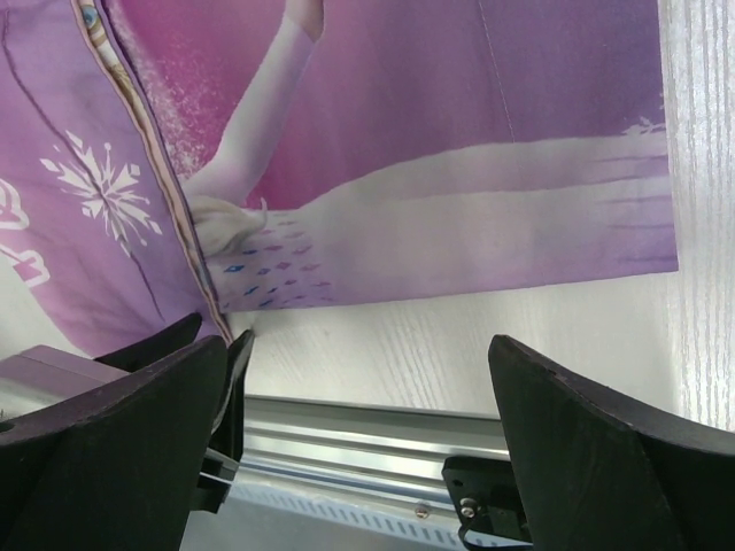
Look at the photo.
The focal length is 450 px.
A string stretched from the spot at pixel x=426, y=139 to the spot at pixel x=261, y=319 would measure 0.156m.
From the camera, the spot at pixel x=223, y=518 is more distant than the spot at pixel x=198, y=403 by 0.389m.
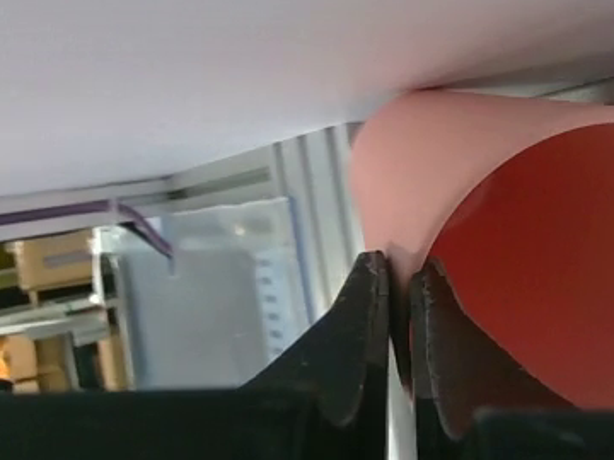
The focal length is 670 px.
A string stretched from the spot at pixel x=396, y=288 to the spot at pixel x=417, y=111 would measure 0.080m.
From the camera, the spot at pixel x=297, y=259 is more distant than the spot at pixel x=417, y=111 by 0.190m.
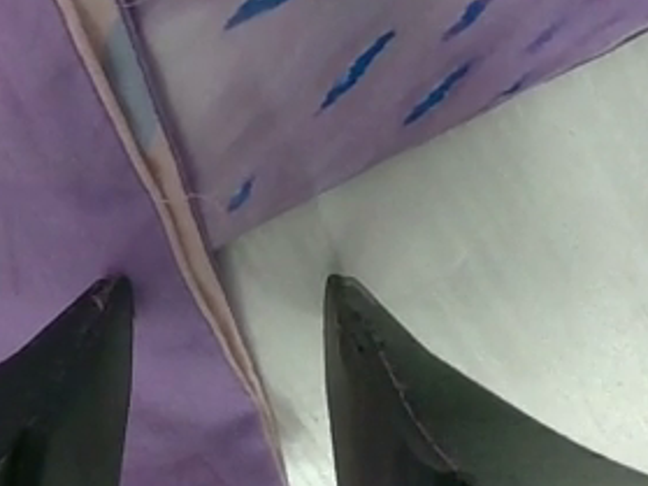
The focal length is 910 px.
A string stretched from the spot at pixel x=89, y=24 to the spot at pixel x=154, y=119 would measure 0.017m.
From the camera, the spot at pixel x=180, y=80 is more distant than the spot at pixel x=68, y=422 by 0.038m.
